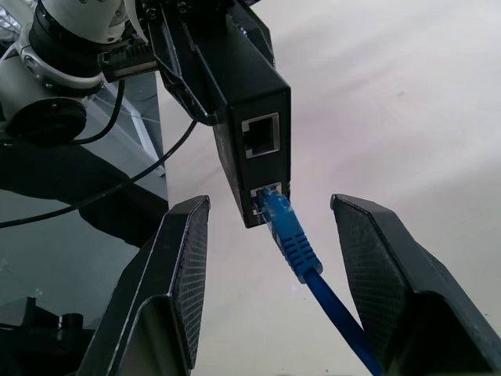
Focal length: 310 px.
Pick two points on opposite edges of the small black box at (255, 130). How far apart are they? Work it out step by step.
Physical span ≈ 5.5 cm
Endpoints: (236, 32), (266, 185)
Span in pixels = √((266 - 236)² + (185 - 32)²) = 156 px
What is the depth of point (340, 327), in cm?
7.8
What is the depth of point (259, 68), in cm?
10.0
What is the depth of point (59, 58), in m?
0.218
